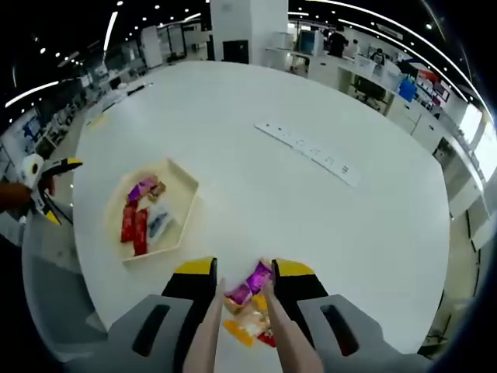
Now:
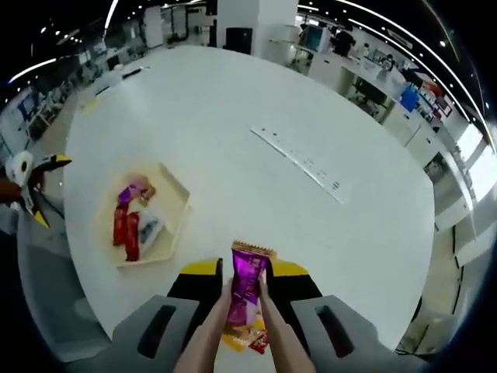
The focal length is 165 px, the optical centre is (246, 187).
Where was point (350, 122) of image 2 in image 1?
[351, 114]
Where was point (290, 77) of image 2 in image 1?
[289, 80]
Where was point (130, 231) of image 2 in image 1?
[138, 227]
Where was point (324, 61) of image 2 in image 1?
[321, 64]
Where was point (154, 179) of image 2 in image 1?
[163, 176]
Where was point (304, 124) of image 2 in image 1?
[306, 118]
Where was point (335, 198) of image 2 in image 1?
[344, 181]
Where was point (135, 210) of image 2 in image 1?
[144, 206]
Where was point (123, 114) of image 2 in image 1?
[131, 124]
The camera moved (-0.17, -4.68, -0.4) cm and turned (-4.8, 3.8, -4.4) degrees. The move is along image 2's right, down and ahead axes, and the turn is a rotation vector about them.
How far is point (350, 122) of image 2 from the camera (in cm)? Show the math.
In image 1: (351, 114)
Lens distortion: too large to triangulate
Estimated depth ≈ 51.0 cm
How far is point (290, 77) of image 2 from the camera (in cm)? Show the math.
In image 1: (289, 80)
Lens distortion: too large to triangulate
Estimated depth ≈ 67.4 cm
